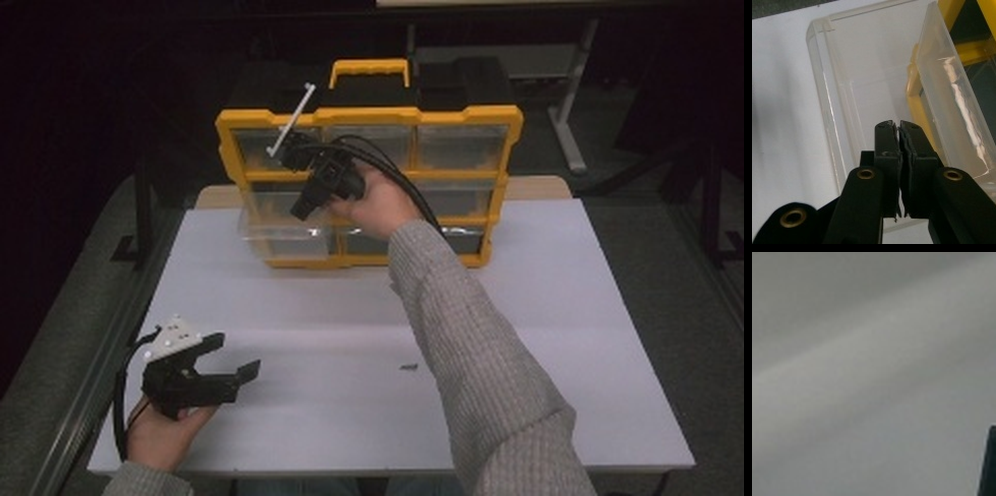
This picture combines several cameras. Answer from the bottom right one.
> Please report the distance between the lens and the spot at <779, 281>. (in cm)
approx. 27.1 cm
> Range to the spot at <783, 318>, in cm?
approx. 25.3 cm
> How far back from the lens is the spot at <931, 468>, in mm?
approx. 215 mm
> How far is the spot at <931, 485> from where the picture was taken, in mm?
approx. 210 mm
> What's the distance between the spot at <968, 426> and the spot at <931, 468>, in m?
approx. 0.031 m
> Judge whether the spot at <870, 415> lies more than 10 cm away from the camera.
yes
